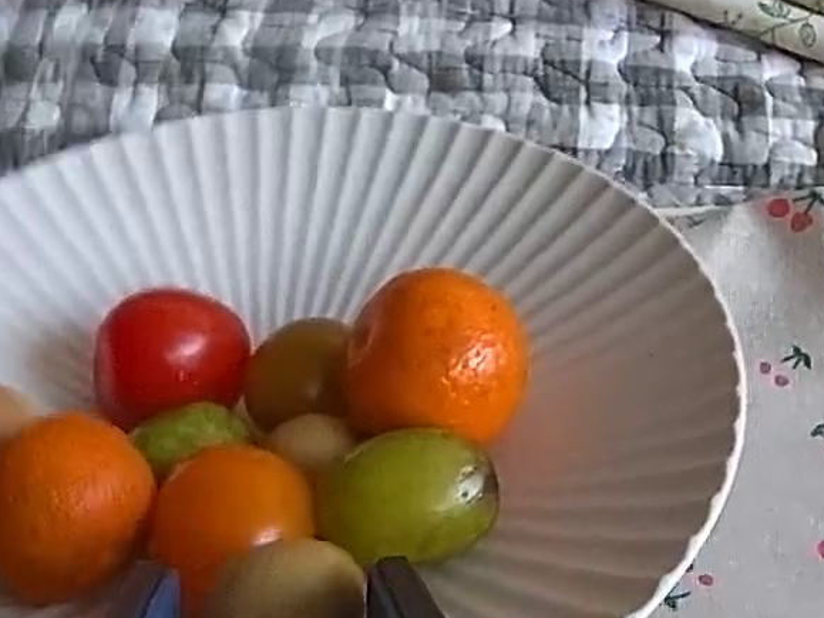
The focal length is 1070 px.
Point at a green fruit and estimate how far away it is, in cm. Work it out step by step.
Position in the image: (417, 491)
Opposite edges: (316, 498), (497, 493)
Size in the image = sqrt((497 - 316)**2 + (498 - 493)**2) = 181 px
Physical size ~ 3.5 cm
Depth = focal length * physical size / size in the image = 1070 * 3.5 / 181 = 20.7 cm
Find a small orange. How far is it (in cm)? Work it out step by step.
Position in the image: (441, 351)
Opposite edges: (349, 346), (529, 363)
Size in the image = sqrt((529 - 349)**2 + (363 - 346)**2) = 181 px
Physical size ~ 3.8 cm
Depth = focal length * physical size / size in the image = 1070 * 3.8 / 181 = 22.5 cm
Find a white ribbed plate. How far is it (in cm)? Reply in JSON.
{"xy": [283, 215], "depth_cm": 30.1}
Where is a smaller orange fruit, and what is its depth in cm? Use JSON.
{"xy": [236, 499], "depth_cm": 19.8}
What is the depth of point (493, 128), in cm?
29.3
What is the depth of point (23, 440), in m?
0.20
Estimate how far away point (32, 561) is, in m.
0.19
